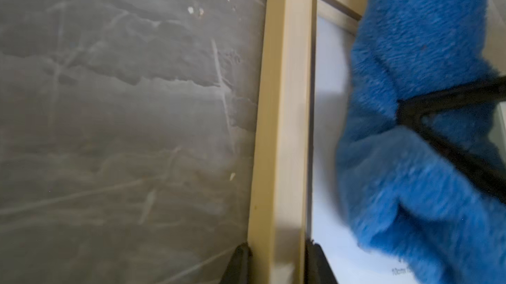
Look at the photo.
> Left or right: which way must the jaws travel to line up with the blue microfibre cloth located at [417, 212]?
That's right.
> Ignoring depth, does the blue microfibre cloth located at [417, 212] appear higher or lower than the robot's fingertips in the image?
In the image, the blue microfibre cloth located at [417, 212] appears higher than the robot's fingertips.
